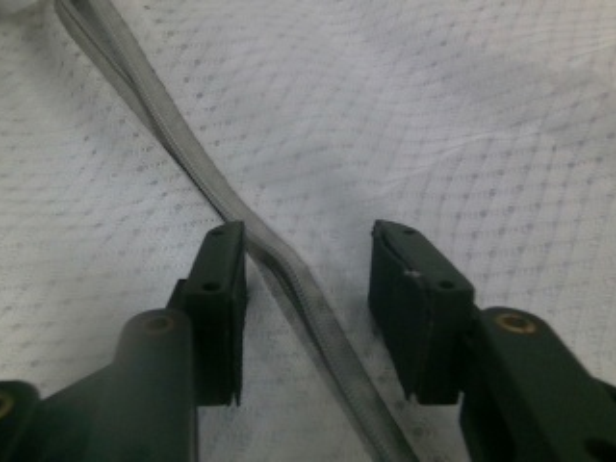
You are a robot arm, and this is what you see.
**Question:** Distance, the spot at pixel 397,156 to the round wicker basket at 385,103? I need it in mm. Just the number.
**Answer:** not found

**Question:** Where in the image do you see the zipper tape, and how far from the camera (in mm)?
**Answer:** 289,280, 97mm

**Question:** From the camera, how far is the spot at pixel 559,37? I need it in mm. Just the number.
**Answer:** 148

